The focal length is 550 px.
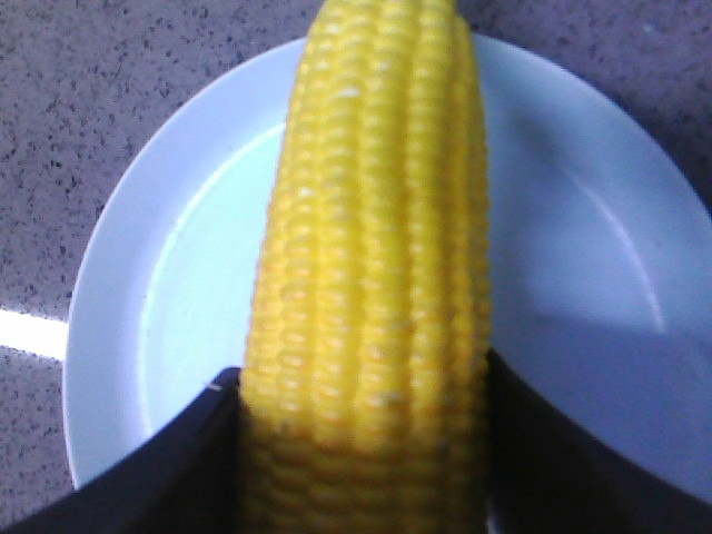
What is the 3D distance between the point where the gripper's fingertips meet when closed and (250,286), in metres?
0.070

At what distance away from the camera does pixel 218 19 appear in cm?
19.3

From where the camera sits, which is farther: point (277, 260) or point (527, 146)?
point (527, 146)

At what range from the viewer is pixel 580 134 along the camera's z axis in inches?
5.07

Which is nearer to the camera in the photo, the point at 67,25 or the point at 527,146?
the point at 527,146

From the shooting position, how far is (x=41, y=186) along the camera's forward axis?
0.217 m

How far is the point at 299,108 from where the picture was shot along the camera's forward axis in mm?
110

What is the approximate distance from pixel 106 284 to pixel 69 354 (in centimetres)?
2.4

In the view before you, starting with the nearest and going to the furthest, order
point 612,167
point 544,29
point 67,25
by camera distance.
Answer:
point 612,167 < point 544,29 < point 67,25

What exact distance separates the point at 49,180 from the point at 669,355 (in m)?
0.217

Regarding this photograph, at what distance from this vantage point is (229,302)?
6.91 inches

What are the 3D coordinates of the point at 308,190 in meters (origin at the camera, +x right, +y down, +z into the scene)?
(-0.008, -0.011, 0.099)

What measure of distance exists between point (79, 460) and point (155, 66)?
0.446 feet

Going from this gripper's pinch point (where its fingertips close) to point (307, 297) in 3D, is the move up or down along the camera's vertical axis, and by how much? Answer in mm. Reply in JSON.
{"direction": "up", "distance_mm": 25}

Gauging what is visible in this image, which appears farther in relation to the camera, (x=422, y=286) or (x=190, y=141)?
(x=190, y=141)

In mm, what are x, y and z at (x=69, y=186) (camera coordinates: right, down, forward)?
(-108, -26, 211)

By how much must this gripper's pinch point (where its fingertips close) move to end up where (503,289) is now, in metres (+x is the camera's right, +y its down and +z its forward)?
(0.037, -0.023, 0.028)

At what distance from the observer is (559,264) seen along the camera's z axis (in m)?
0.139

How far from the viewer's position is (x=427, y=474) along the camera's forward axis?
85 millimetres

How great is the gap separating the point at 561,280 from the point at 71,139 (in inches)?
7.28

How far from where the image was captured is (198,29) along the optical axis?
0.196m

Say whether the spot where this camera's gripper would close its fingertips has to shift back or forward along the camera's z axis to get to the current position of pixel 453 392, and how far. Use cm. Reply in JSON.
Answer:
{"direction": "back", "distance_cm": 2.6}

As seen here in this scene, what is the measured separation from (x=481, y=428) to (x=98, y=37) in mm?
207

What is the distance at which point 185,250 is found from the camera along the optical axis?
182 mm

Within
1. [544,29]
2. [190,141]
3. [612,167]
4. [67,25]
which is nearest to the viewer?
[612,167]

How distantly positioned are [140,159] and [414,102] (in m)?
0.105

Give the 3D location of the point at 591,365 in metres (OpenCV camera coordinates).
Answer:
(0.059, 0.027, 0.136)
